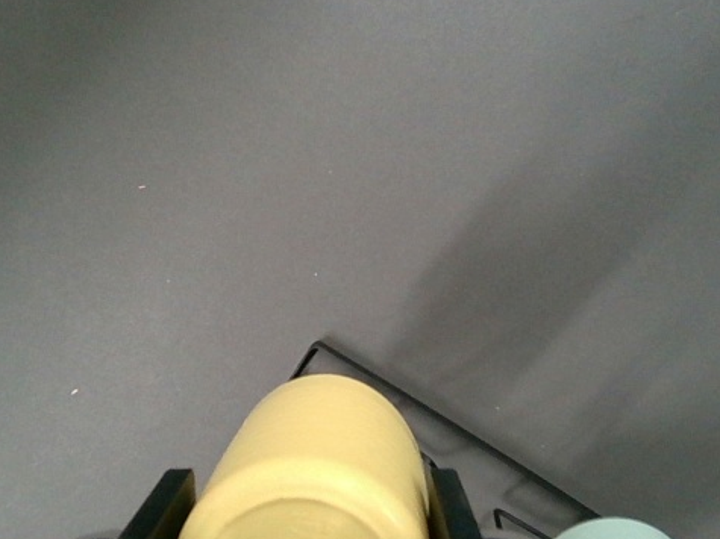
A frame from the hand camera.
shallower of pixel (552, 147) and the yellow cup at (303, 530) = the yellow cup at (303, 530)
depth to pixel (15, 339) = 339 mm
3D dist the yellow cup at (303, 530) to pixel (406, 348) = 223 mm
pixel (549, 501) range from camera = 348 mm
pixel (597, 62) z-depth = 327 mm
